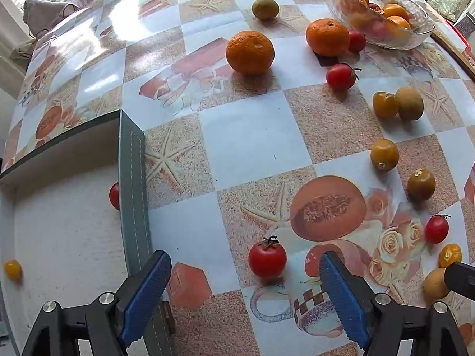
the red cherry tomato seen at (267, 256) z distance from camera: 11 cm
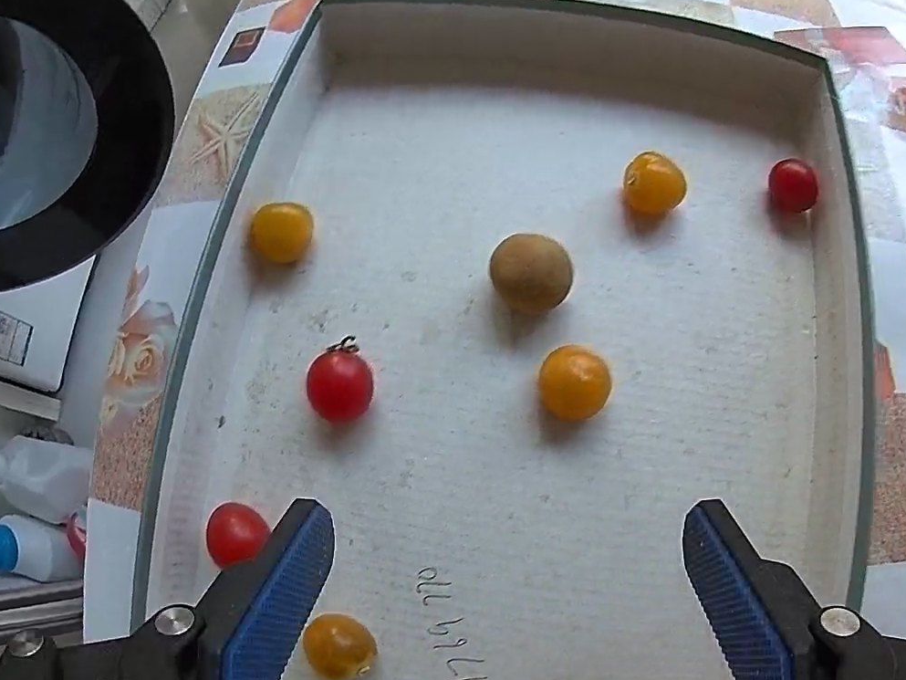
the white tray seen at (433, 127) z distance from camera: 20 cm
